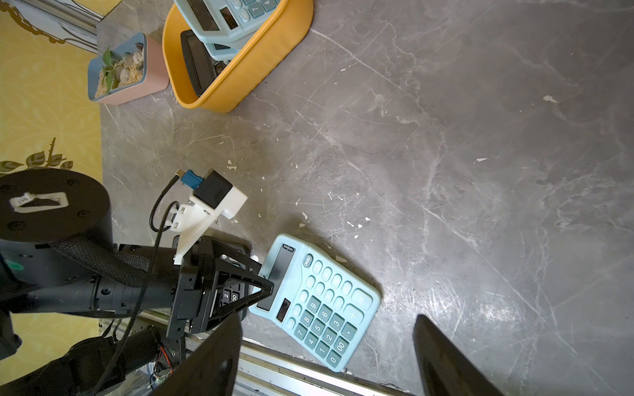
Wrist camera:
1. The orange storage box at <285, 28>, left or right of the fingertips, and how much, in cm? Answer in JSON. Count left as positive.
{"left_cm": 4.6}
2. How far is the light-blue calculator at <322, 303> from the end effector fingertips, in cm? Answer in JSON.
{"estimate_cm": 20.3}
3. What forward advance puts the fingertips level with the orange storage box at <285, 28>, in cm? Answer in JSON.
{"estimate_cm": 27.3}
